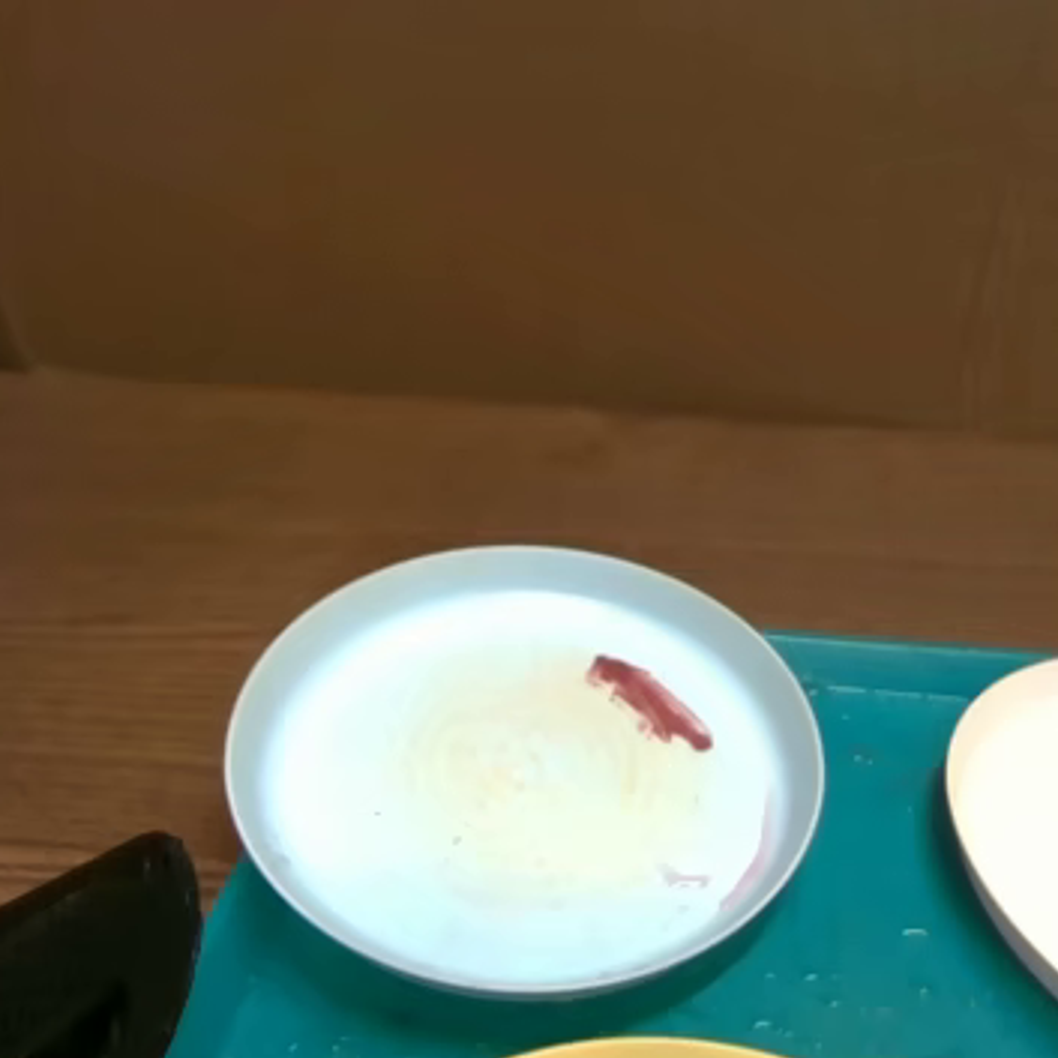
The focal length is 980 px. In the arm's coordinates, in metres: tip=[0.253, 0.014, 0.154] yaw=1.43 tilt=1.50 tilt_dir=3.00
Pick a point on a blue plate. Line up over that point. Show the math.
Blue plate: pixel (526, 762)
Where the gripper would land: below the image
Offset right in the image ≈ -0.037 m
Offset up in the image ≈ 0.176 m
Image right, in the arm's axes = (cos(yaw), sin(yaw)) = (cos(1.43), sin(1.43)) = (0.140, 0.990)
Image up, in the arm's axes = (-sin(yaw), cos(yaw)) = (-0.990, 0.140)
Move = offset right * image right + offset up * image up = -0.037 * (0.140, 0.990) + 0.176 * (-0.990, 0.140) = (-0.179, -0.012) m
Goal = tip + move = (0.253, 0.014) + (-0.179, -0.012) = (0.074, 0.002) m
Length of the move = sqrt((-0.179)^2 + (-0.012)^2) = 0.179 m
Lined up already (within 0.02 m)? 0.179 >= 0.02, so no
